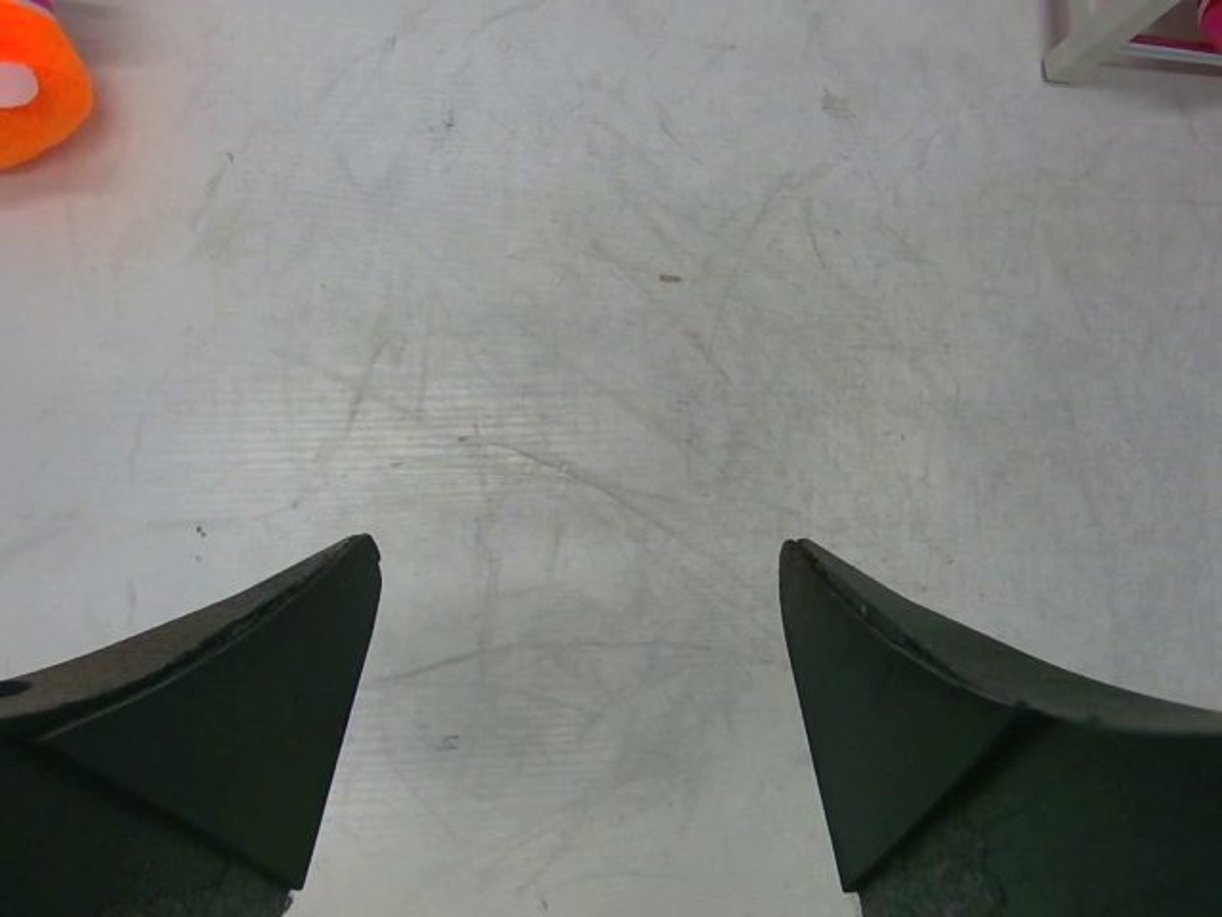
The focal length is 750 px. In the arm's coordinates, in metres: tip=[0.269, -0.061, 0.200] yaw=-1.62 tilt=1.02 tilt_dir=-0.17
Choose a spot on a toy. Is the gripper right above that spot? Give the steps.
Toy: at (44, 77)
Spot straight below the gripper: (518, 555)
Offset right in the image ≈ -0.181 m
Offset up in the image ≈ 0.171 m
Image right, in the arm's axes = (cos(yaw), sin(yaw)) = (cos(-1.62), sin(-1.62)) = (-0.049, -0.999)
Image up, in the arm's axes = (-sin(yaw), cos(yaw)) = (0.999, -0.049)
Move = offset right * image right + offset up * image up = -0.181 * (-0.049, -0.999) + 0.171 * (0.999, -0.049) = (0.180, 0.172) m
Target = tip + move = (0.269, -0.061) + (0.180, 0.172) = (0.449, 0.111) m
Distance to move = sqrt(0.180^2 + 0.172^2) = 0.249 m
Lined up (within 0.02 m)? 0.249 >= 0.02, so no
